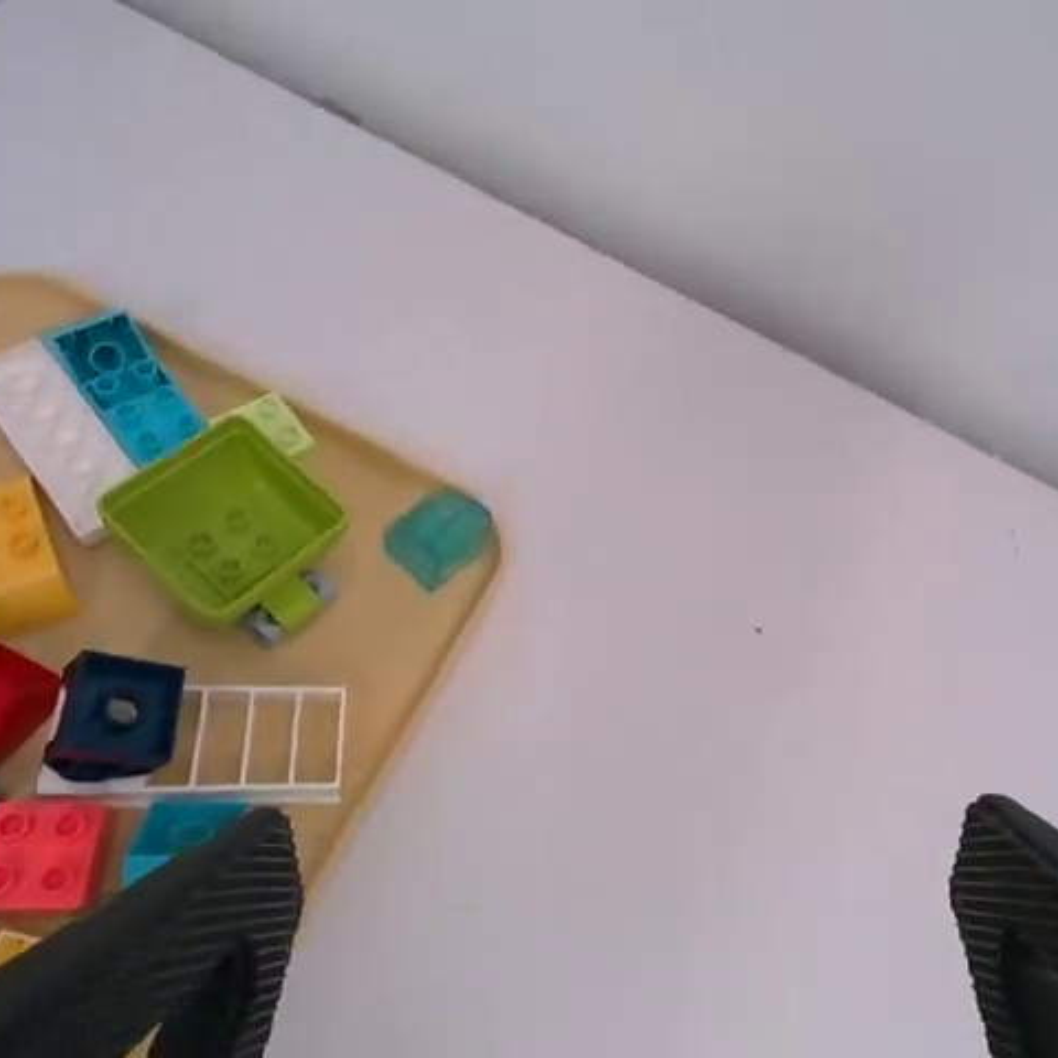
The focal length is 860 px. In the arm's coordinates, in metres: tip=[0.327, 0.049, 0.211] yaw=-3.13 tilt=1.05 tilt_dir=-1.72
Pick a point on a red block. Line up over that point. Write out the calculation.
Red block: at (40, 856)
Where the gripper would land: (439, 1013)
Gap right in the image ≈ -0.132 m
Gap up in the image ≈ 0.041 m
Image right, in the arm's axes = (cos(yaw), sin(yaw)) = (cos(-3.13), sin(-3.13)) = (-1.000, -0.012)
Image up, in the arm's axes = (-sin(yaw), cos(yaw)) = (0.012, -1.000)
Move = gap right · image right + gap up · image up = -0.132 · (-1.000, -0.012) + 0.041 · (0.012, -1.000) = (0.132, -0.039) m
New position = tip + move = (0.327, 0.049) + (0.132, -0.039) = (0.459, 0.010) m
Length of the move = √(0.132² + (-0.039)²) = 0.138 m
Lined up to begin with (within 0.02 m)? 0.138 ≥ 0.02, so no
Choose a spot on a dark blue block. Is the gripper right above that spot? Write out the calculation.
Dark blue block: at (113, 715)
Where the gripper would land: (439, 1013)
Gap right in the image ≈ -0.115 m
Gap up in the image ≈ 0.078 m
Image right, in the arm's axes = (cos(yaw), sin(yaw)) = (cos(-3.13), sin(-3.13)) = (-1.000, -0.012)
Image up, in the arm's axes = (-sin(yaw), cos(yaw)) = (0.012, -1.000)
Move = gap right · image right + gap up · image up = -0.115 · (-1.000, -0.012) + 0.078 · (0.012, -1.000) = (0.116, -0.077) m
New position = tip + move = (0.327, 0.049) + (0.116, -0.077) = (0.443, -0.028) m
Length of the move = √(0.116² + (-0.077)²) = 0.139 m
Lined up (within 0.02 m)? 0.139 ≥ 0.02, so no
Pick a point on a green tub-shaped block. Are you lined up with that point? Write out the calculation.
Green tub-shaped block: at (223, 523)
Where the gripper would land: (439, 1013)
Gap right in the image ≈ -0.104 m
Gap up in the image ≈ 0.165 m
Image right, in the arm's axes = (cos(yaw), sin(yaw)) = (cos(-3.13), sin(-3.13)) = (-1.000, -0.012)
Image up, in the arm's axes = (-sin(yaw), cos(yaw)) = (0.012, -1.000)
Move = gap right · image right + gap up · image up = -0.104 · (-1.000, -0.012) + 0.165 · (0.012, -1.000) = (0.106, -0.164) m
New position = tip + move = (0.327, 0.049) + (0.106, -0.164) = (0.433, -0.115) m
Length of the move = √(0.106² + (-0.164)²) = 0.195 m
Lined up (within 0.02 m)? 0.195 ≥ 0.02, so no
